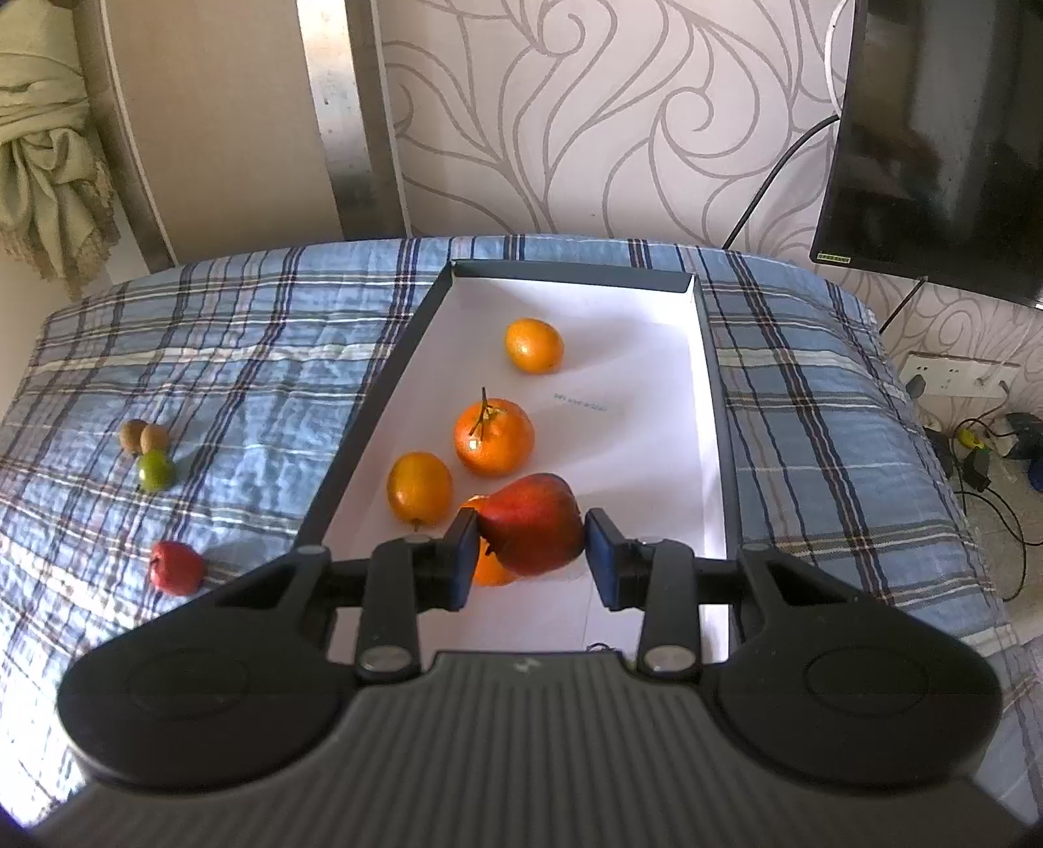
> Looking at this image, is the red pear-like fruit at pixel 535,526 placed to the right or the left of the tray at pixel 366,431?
right
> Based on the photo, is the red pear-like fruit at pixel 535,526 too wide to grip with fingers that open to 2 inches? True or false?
false
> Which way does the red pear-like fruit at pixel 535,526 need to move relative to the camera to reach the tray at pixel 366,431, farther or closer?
farther
